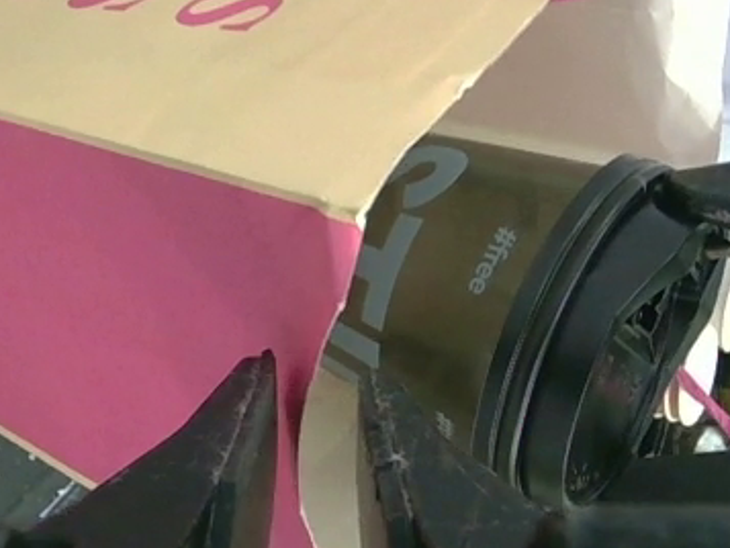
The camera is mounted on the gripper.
By my estimate, point 78,350 is 17.9 cm from the camera.
By my estimate, point 58,164 is 14.4 cm from the camera.
By my estimate, point 127,360 is 16.8 cm from the camera.
By my estimate, point 99,311 is 16.4 cm from the camera.
By my estimate, point 649,416 is 22.3 cm from the camera.
By my estimate, point 452,467 is 9.4 cm from the camera.
In the real scene, point 78,350 and point 452,467 are separated by 10.9 cm, point to point.
Seen from the camera, point 432,160 lies at a depth of 20.8 cm.
